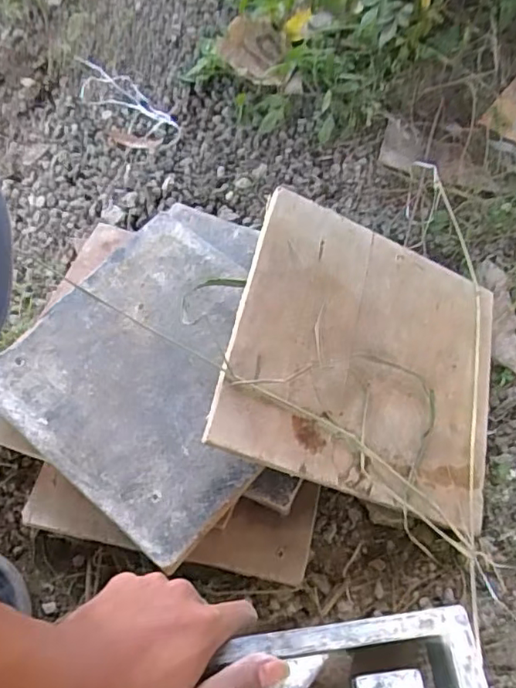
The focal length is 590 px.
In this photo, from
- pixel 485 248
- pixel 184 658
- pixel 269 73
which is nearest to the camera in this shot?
pixel 184 658

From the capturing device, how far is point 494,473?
20.80 inches

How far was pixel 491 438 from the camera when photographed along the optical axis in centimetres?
55.1

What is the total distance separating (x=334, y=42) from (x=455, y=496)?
560 mm

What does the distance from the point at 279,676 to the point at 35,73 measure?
2.498 feet

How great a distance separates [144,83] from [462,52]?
1.282 ft

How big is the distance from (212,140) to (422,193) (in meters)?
0.262

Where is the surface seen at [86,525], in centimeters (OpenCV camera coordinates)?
(-14.8, 15.7, 50.1)

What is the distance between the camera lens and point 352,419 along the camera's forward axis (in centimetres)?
47.7

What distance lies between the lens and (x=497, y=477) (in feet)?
1.727

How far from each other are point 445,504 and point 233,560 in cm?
18.3

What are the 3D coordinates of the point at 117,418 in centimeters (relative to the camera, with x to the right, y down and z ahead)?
(-11.9, 6.3, 49.5)

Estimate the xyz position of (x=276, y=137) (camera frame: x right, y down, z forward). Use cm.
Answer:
(2.3, -25.4, 72.6)

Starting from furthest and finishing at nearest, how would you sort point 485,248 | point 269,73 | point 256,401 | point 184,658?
1. point 269,73
2. point 485,248
3. point 256,401
4. point 184,658

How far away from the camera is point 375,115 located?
0.701 m

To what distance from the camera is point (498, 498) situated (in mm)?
514

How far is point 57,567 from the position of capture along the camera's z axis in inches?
20.13

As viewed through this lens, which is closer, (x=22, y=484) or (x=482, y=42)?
(x=22, y=484)

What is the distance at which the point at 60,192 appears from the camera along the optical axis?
2.288 ft

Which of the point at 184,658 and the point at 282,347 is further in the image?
the point at 282,347

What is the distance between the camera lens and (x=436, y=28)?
28.46 inches

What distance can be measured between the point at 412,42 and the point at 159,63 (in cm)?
31.9

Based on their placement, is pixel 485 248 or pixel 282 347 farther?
pixel 485 248
